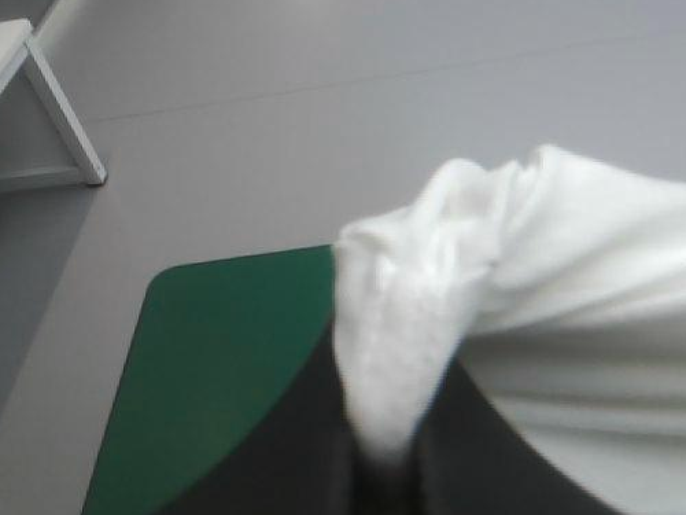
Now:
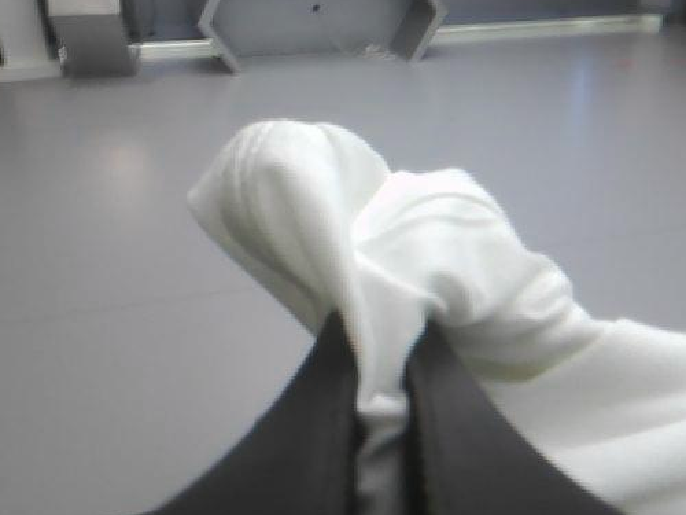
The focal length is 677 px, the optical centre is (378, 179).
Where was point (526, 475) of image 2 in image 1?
on the gripper
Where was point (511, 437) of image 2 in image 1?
on the gripper
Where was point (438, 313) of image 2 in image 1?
moved
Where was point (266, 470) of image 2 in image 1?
on the gripper
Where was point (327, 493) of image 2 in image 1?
on the gripper
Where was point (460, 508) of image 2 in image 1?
on the gripper
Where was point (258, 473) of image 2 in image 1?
on the gripper
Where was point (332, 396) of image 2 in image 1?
on the gripper
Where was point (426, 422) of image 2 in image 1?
on the gripper
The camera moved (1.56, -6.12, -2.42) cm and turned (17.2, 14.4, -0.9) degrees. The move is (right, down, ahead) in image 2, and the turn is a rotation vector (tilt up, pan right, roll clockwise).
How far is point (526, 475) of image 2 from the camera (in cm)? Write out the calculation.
Same point in image 1: it moves with the camera, so can't triangulate
Estimated depth ~ 7.0 cm
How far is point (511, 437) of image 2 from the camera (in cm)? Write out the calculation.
Same point in image 1: it moves with the camera, so can't triangulate
Estimated depth ~ 7.9 cm
